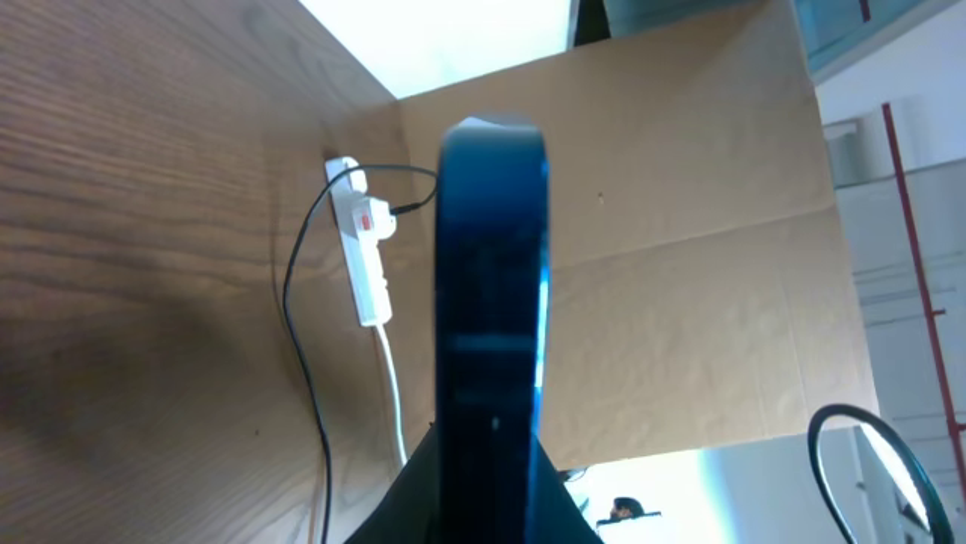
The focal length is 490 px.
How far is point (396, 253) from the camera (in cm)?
80.2
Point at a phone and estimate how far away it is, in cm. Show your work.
Position in the image: (491, 287)
Opposite edges: (435, 330), (544, 330)
Size in pixels = 544 - 435 = 109 px
Real size ~ 1.2 cm
Depth = focal length * real size / size in pixels = 490 * 1.2 / 109 = 5.4 cm
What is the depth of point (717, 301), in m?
0.928
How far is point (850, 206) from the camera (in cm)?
267.7
